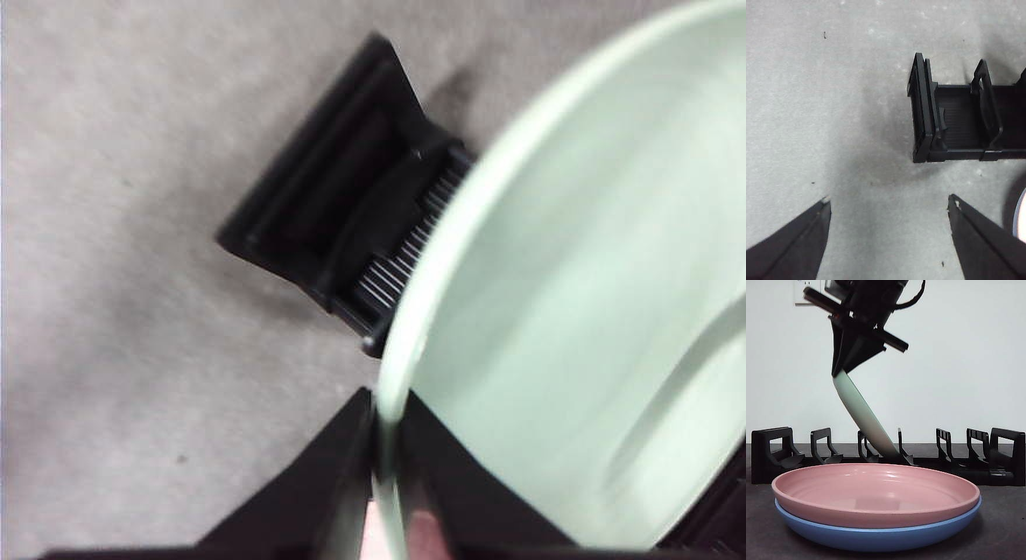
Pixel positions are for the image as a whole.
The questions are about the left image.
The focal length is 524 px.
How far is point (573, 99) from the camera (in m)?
0.116
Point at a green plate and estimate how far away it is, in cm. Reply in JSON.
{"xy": [571, 351], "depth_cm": 16.9}
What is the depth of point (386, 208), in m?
0.267
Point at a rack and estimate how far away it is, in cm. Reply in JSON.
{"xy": [339, 223], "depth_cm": 26.5}
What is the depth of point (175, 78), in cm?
35.0
